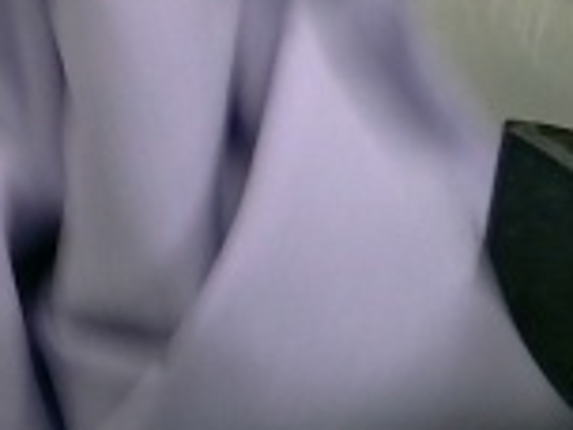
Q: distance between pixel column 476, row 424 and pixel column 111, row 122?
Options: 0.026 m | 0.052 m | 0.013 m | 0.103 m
0.052 m
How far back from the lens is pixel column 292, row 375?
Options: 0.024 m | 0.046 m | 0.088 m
0.088 m
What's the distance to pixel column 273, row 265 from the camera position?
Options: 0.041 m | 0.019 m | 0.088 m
0.088 m
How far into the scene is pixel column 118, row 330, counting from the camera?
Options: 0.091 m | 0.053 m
0.091 m
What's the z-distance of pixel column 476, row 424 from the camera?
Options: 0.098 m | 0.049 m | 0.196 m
0.098 m
